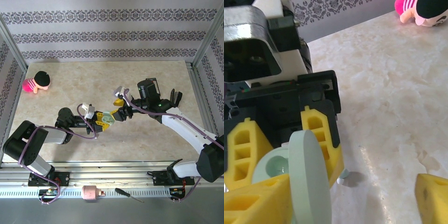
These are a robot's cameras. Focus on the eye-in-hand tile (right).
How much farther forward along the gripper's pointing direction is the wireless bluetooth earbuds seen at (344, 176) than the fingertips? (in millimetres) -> Around 171 mm to go.
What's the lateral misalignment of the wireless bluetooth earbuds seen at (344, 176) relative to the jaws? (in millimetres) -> About 18 mm left, I think.
